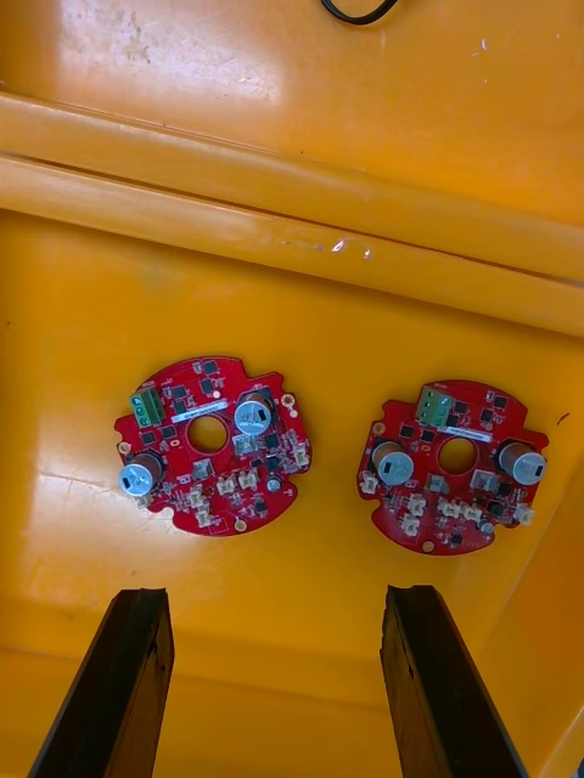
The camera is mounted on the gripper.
Determine the vector, in centimeters, from the camera's origin to the green connector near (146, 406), with components along x right, y down, z forward. Answer: (-6.0, 1.3, 21.5)
Estimate the offset from the camera to the metal cylinder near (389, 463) in centimeters, expressed along x right, y down, z forward. Answer: (4.9, 3.9, 21.4)
